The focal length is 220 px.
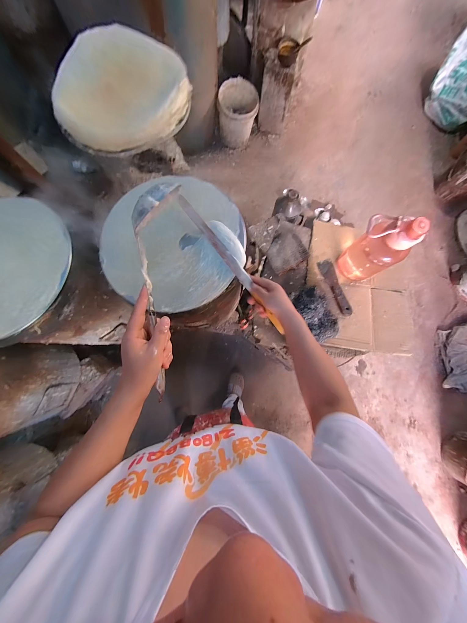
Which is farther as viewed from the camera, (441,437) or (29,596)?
(441,437)

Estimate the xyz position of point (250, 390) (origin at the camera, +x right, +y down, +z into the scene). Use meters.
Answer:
(0.102, 0.478, 1.297)

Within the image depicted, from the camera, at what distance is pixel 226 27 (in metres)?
1.394

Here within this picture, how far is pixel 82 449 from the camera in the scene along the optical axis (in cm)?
28.8

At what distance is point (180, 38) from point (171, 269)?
1362mm

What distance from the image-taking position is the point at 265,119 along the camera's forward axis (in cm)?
160.8

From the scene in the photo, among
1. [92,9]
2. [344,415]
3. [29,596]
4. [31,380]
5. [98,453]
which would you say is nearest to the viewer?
[29,596]

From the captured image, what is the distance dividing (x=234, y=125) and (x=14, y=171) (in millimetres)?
1330

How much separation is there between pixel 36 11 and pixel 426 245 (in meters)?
2.739

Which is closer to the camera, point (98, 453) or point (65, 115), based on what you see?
point (98, 453)

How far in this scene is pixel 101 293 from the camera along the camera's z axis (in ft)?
2.129

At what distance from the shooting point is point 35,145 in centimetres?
152.7

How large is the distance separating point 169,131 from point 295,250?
50.6 centimetres

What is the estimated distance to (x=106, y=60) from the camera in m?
0.598

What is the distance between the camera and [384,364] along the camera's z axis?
1369 millimetres

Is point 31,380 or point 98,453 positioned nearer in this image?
point 98,453

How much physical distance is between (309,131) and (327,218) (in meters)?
1.163

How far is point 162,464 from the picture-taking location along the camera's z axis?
10.76 inches

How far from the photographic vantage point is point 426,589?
140 millimetres

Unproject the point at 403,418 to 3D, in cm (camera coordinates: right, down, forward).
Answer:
(102.9, 64.6, 129.8)

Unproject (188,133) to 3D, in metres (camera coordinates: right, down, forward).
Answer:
(-0.300, -1.193, 1.443)

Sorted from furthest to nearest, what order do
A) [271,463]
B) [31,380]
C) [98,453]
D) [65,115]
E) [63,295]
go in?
[31,380]
[65,115]
[63,295]
[98,453]
[271,463]

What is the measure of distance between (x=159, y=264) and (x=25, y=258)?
12.20 inches
